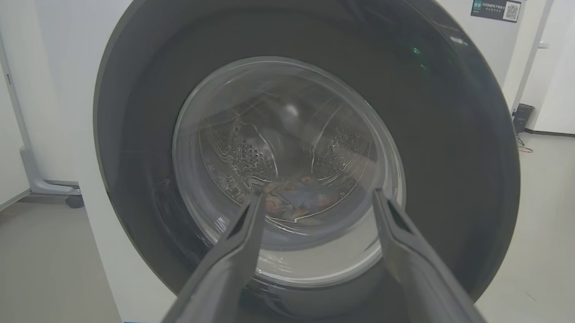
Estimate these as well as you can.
**Which has more distance from the camera: the spot at [453, 93] or the spot at [459, 187]?**
That would be the spot at [459, 187].

**Which has more distance from the camera: the spot at [462, 88] or the spot at [45, 97]?**
That would be the spot at [45, 97].

**Which has more distance from the camera: the spot at [489, 238] or the spot at [13, 71]?**
That would be the spot at [13, 71].

**Let me know the depth of the spot at [27, 43]. [cm]**
I'd estimate 84.7 cm.

**how far between the spot at [45, 97] and the spot at [489, 238]
[cm]**
I get 121.1 cm.

**Report the point-to-point distance between the spot at [27, 43] and the spot at [462, 88]. [cm]**
I'd say 115.0 cm.

